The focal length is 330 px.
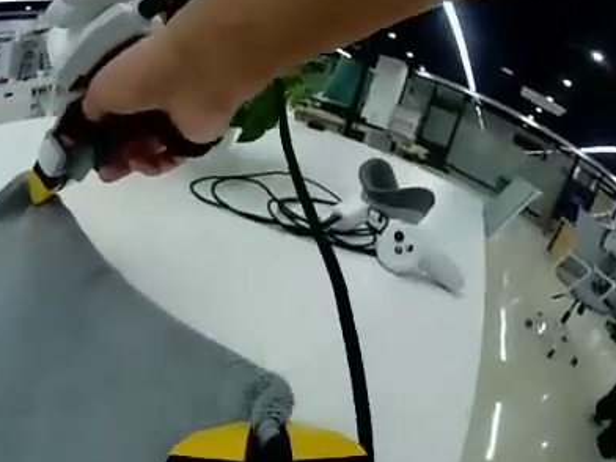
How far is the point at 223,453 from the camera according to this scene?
0.251 ft

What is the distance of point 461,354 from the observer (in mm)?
311

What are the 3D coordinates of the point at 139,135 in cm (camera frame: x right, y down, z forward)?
(-11.8, -7.1, 21.0)

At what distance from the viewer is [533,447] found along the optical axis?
120.9 centimetres

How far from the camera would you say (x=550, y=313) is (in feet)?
8.718

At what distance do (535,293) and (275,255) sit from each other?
3.696 metres

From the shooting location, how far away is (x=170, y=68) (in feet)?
0.434

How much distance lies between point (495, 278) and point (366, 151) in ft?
7.892

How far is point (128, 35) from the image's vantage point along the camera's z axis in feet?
0.528

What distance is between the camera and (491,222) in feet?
3.087

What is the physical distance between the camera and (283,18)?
112 mm

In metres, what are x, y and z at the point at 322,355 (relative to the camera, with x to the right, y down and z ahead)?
(0.013, 0.100, 0.256)

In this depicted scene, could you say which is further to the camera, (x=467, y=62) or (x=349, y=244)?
(x=467, y=62)

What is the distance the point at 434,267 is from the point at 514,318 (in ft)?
8.643

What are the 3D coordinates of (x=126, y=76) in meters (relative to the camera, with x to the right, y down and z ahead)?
(-0.089, -0.082, 0.139)

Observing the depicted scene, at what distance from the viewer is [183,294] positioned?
0.887 ft

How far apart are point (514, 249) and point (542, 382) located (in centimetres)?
282.6

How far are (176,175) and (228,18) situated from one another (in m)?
0.454

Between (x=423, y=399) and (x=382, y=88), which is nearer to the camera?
(x=423, y=399)

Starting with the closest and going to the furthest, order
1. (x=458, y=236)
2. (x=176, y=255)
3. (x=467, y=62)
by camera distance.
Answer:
(x=176, y=255), (x=458, y=236), (x=467, y=62)

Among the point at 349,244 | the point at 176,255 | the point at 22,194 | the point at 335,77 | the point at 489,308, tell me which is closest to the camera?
the point at 22,194

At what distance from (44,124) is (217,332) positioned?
87.2cm

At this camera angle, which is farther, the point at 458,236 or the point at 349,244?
the point at 458,236
